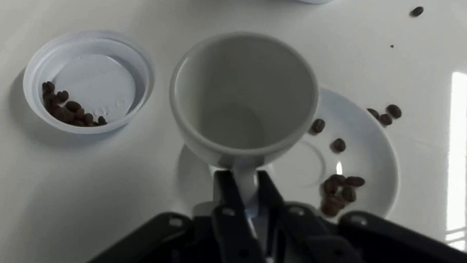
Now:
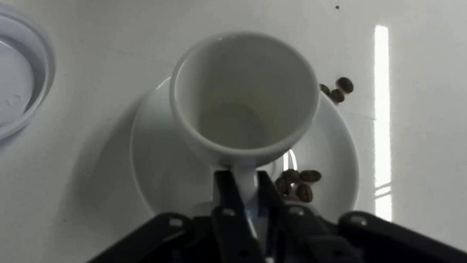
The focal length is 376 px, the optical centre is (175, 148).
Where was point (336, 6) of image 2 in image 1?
[391, 45]
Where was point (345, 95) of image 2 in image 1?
[393, 119]
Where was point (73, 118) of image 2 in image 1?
[163, 120]
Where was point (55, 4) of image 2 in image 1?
[155, 35]
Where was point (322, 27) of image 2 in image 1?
[377, 63]
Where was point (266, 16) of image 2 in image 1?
[327, 51]
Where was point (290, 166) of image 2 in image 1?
[338, 173]
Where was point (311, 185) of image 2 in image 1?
[355, 189]
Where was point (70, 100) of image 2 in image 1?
[162, 107]
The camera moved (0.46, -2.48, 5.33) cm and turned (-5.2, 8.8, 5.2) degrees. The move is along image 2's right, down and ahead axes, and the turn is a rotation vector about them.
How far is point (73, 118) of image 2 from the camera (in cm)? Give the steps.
Same point in image 1: (163, 120)
Lens distortion: small
With the camera's turn undone = (163, 120) rotated by (5.2, -8.8, -5.2) degrees = (100, 88)
Shift in y = 88 - 118 = -30 px
Pixels from centre = 88 - 148 = -60 px
Depth = (focal length * move down - pixels from centre * move ahead) / shift = (376 * (-2.48) - (-60) * 5.33) / (-30) = (-932.48 - (-319.8)) / (-30) = -612.68 / (-30) = 20.4 cm
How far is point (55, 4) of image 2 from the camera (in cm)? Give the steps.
Same point in image 1: (155, 35)
Lens distortion: small
With the camera's turn undone = (155, 35) rotated by (5.2, -8.8, -5.2) degrees = (82, -1)
Shift in x = 82 - 55 = 27 px
Pixels from centre = 82 - 175 = -93 px
Depth = (focal length * move right - pixels from centre * move ahead) / shift = (376 * 0.46 - (-93) * 5.33) / 27 = (172.96 - (-495.69)) / 27 = 668.65 / 27 = 24.8 cm
